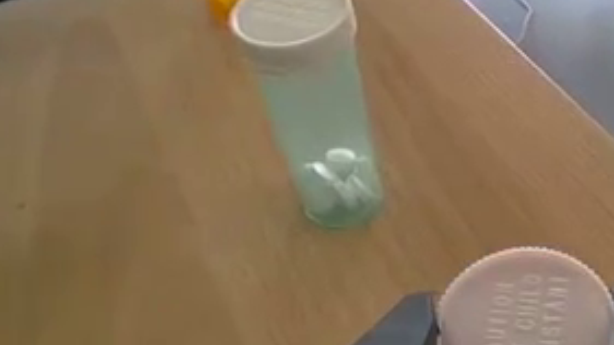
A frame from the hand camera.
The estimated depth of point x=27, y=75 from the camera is 10.7in.
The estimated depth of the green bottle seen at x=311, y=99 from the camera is 6.3in.
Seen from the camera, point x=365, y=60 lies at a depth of 9.5in.
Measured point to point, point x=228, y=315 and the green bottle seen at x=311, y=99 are 2.4in apart.
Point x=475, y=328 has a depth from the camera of 3.6in.
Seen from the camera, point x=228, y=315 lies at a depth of 7.2in.
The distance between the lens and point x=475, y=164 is 7.9in.
